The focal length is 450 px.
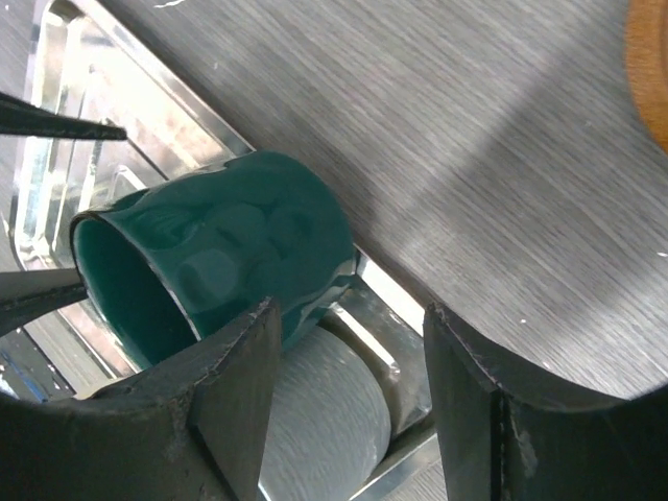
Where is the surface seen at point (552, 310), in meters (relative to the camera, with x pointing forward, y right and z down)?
(0.179, 0.090, 0.025)

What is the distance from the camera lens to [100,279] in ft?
0.654

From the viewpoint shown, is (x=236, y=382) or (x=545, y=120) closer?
(x=236, y=382)

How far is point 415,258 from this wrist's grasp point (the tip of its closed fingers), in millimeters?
68

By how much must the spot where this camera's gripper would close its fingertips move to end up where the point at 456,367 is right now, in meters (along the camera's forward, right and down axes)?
(-0.052, 0.021, 0.006)

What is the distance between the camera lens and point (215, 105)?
0.243 metres

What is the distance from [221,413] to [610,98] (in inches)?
6.11

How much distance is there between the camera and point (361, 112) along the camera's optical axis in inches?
7.85

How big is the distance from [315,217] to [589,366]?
12.9cm

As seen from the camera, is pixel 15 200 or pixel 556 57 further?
pixel 15 200

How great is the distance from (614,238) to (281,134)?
0.507ft

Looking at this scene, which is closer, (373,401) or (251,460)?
(251,460)

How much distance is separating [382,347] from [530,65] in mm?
143

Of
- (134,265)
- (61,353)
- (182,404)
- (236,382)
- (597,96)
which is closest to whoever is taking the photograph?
(182,404)

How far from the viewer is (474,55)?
0.551ft

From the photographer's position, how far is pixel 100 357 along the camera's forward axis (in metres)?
0.396

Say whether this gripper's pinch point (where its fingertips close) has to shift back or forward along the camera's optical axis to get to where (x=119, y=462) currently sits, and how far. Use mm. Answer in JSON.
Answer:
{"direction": "back", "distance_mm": 96}

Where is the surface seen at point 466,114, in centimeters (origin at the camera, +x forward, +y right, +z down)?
(17.6, 5.2, -5.4)

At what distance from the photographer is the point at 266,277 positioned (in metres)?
0.169

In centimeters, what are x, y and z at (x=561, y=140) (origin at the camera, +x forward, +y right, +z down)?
(16.0, 8.3, -4.0)

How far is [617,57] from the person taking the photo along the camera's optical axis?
14.4 cm

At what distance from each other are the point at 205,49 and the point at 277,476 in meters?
0.206

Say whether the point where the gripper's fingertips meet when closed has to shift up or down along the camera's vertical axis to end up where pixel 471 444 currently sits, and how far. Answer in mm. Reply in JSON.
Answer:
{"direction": "down", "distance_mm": 17}

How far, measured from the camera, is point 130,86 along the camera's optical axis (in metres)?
0.272

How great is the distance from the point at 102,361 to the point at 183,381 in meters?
0.365

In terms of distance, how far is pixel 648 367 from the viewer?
16.6 centimetres

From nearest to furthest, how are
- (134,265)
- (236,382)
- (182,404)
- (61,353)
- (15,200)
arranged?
(182,404) < (236,382) < (134,265) < (15,200) < (61,353)
